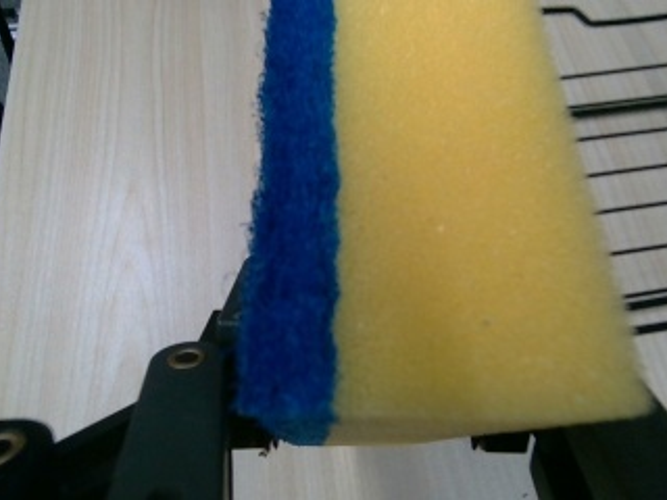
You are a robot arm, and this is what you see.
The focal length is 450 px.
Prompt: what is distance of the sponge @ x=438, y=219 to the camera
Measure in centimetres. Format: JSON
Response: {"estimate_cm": 6.2}

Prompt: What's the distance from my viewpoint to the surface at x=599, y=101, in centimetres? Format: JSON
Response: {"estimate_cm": 25.7}

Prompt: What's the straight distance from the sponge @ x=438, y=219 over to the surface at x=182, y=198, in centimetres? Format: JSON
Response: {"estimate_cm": 18.4}

